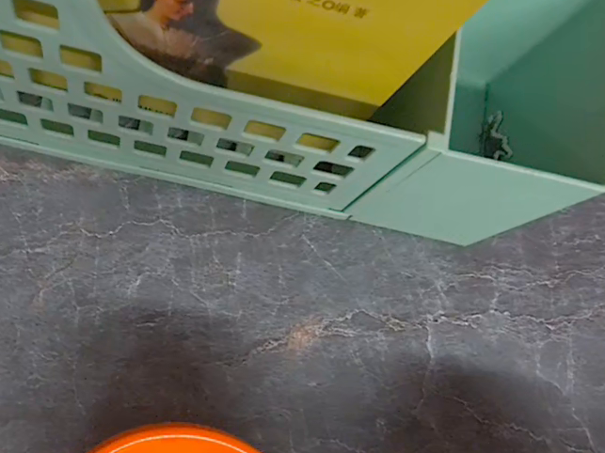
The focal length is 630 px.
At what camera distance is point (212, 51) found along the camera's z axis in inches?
9.10

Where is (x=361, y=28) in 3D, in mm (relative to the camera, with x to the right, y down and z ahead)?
(15, -56, 210)

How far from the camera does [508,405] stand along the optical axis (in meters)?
0.325

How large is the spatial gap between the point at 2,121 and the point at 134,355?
0.375 feet

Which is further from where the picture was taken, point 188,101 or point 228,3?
point 188,101

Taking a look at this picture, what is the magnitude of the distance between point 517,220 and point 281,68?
0.122 meters

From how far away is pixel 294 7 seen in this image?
0.203 m

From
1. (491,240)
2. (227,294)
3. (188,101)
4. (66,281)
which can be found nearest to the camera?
(188,101)

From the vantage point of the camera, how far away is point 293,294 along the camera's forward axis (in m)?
0.306

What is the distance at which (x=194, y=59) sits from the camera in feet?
0.782

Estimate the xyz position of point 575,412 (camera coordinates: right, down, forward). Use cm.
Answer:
(12.4, 8.4, 33.4)

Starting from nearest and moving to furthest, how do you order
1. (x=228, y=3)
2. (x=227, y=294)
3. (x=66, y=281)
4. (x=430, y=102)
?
(x=228, y=3), (x=430, y=102), (x=66, y=281), (x=227, y=294)

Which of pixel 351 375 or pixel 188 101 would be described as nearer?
pixel 188 101

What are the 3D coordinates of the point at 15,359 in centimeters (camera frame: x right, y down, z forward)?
(-12.8, 5.5, 26.0)

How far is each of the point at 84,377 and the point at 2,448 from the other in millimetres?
46

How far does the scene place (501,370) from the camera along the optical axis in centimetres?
32.8

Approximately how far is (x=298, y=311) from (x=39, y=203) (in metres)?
0.131

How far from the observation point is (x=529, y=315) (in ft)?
1.108

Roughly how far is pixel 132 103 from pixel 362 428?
0.568 feet

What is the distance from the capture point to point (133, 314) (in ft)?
0.920

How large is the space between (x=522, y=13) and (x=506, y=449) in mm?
182

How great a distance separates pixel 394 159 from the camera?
252mm

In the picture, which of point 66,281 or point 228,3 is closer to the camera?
point 228,3
